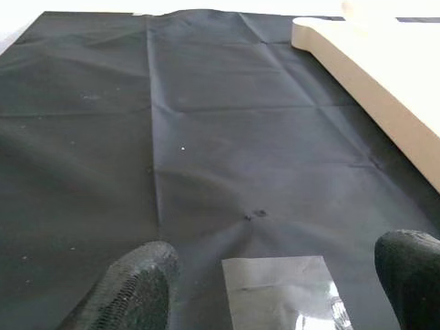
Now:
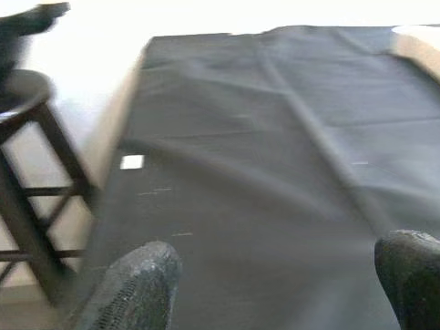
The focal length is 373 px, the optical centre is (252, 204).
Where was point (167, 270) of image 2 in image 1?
on the gripper
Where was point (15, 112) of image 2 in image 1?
out of view
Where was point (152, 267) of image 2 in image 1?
on the gripper
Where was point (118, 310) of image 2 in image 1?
on the gripper
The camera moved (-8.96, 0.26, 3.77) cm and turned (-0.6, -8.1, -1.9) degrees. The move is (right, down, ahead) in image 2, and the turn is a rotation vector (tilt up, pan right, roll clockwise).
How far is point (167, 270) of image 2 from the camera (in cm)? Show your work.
Same point in image 1: it moves with the camera, so can't triangulate
Depth by eye ≈ 9.0 cm
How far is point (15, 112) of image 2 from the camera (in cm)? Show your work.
Same point in image 1: out of view, so can't triangulate
Depth by eye ≈ 54.2 cm
